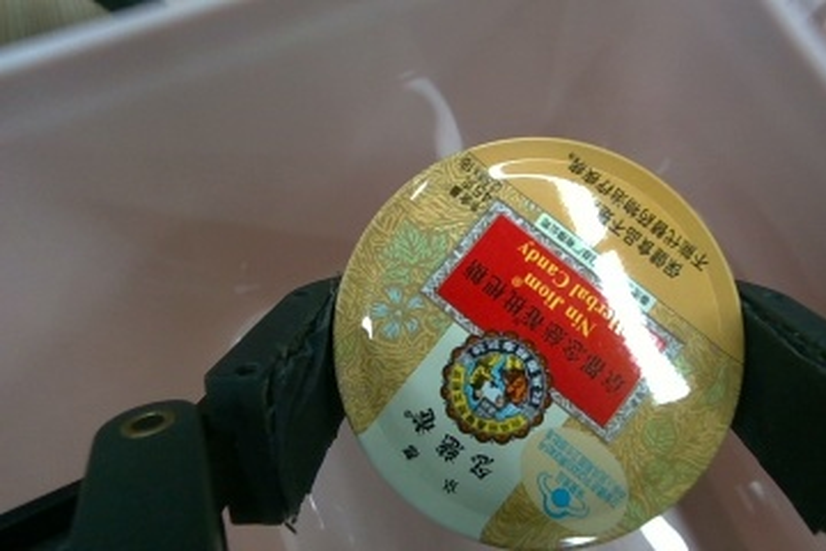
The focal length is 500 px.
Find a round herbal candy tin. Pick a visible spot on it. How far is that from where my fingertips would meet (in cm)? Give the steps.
Where the fingertips would meet: pixel (525, 304), depth ~ 11.2 cm
Round herbal candy tin: pixel (538, 327), depth ~ 7.8 cm
Forward = object depth - fingertip depth = 7.8 - 11.2 = -3.4 cm
Right of the fingertips ~ -0.1 cm
Down from the fingertips ~ 0.2 cm
Straight-line distance = sqrt(forward**2 + right**2 + down**2) = sqrt((-3.4)**2 + (-0.1)**2 + 0.2**2) = 3.4 cm
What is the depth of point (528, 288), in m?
0.079
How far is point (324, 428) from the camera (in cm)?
8.0
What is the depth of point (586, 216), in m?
0.080
